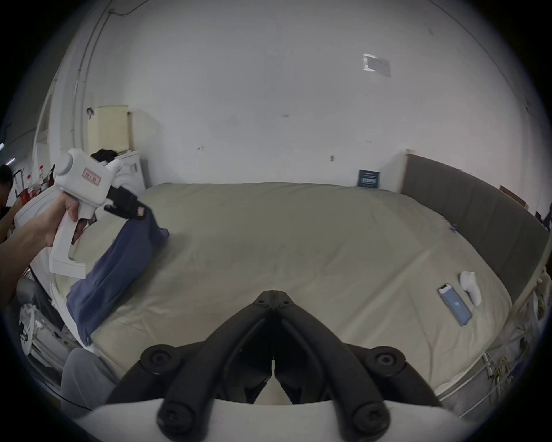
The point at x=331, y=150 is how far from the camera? 1.025 m
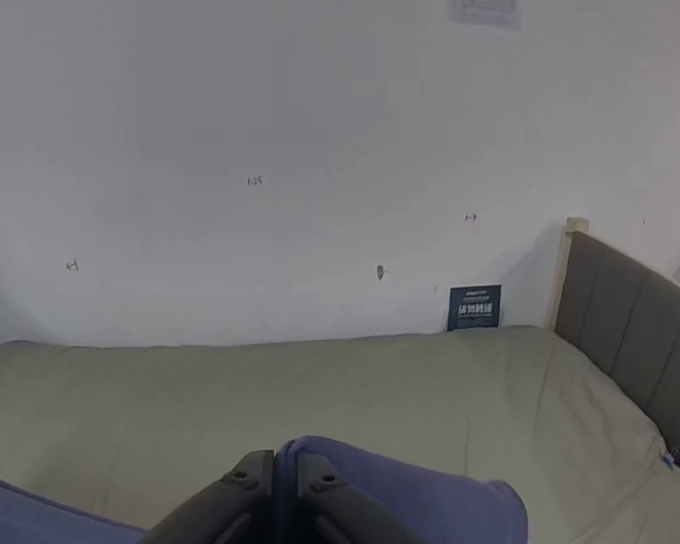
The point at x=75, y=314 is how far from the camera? 1.058 m
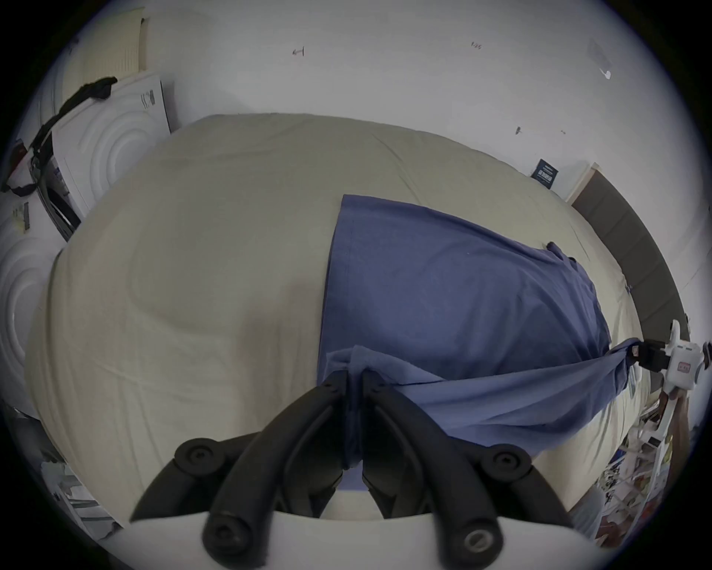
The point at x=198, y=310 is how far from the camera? 0.169 m
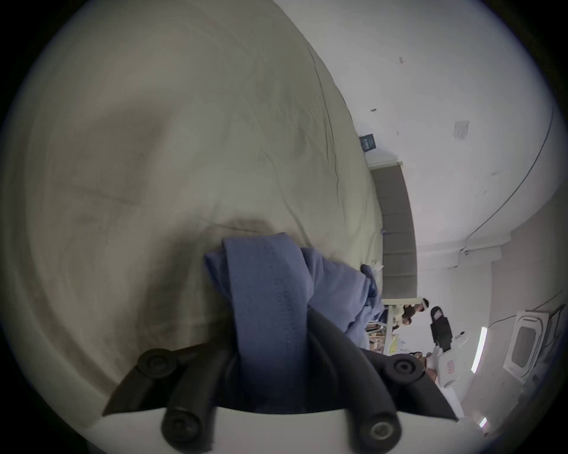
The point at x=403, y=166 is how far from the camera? 1.315 m
